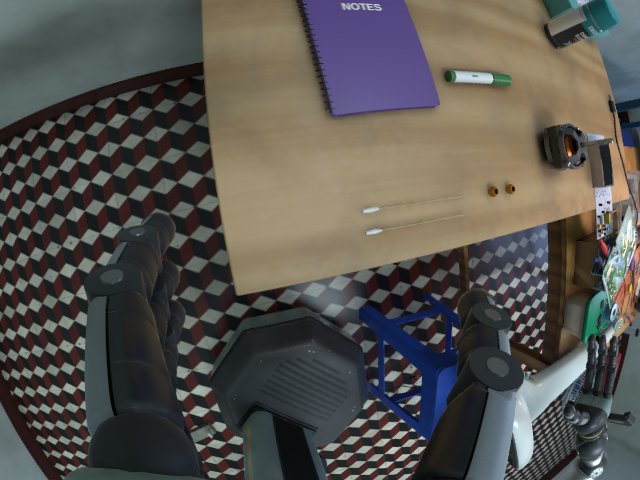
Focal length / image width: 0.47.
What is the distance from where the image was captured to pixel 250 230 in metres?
0.315

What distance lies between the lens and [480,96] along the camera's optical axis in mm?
371

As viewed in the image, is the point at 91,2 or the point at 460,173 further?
the point at 91,2

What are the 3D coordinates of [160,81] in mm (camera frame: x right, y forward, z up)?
(-590, 907, 586)

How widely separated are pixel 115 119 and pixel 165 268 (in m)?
1.145

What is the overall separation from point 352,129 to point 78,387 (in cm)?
146.6

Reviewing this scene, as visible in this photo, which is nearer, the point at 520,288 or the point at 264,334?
the point at 264,334

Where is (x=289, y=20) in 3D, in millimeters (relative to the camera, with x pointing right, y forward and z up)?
(-37, 302, 268)

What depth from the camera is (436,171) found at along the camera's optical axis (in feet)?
1.183

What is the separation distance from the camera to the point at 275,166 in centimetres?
31.5

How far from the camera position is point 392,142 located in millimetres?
344

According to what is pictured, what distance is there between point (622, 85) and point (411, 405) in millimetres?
2415

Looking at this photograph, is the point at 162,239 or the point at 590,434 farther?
the point at 590,434

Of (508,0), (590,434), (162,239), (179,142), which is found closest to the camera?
(162,239)

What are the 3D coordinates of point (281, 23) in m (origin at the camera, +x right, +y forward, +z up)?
(-0.047, 0.300, 0.262)

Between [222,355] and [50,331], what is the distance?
2.650 ft

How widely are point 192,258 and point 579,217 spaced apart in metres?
1.221

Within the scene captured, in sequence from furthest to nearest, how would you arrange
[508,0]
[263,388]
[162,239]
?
[263,388]
[508,0]
[162,239]

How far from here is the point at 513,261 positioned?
1.363m

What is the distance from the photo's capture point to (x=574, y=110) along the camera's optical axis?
436mm

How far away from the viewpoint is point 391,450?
129.4 cm

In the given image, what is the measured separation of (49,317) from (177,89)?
1067 mm

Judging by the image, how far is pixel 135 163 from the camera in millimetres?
936
